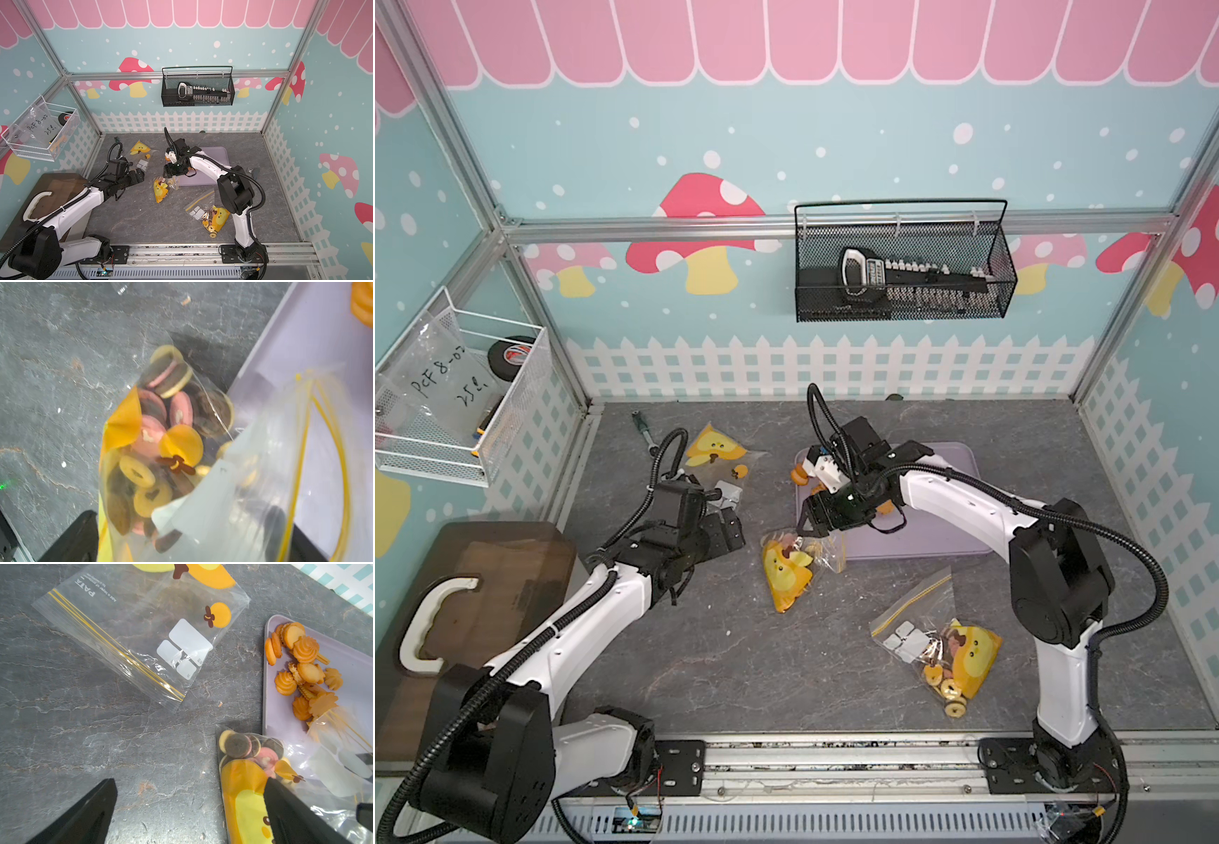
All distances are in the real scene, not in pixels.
The Euclidean distance from the spot at (x=308, y=464) to the spot at (x=4, y=505) measures 410 mm.
The actual distance between the spot at (x=319, y=315) and the spot at (x=86, y=286) is close to 214 mm.
In the real scene, the spot at (x=51, y=282) and the spot at (x=311, y=396) are separated by 285 mm, point to point.
The camera sees the spot at (x=4, y=505) at a depth of 356 mm.
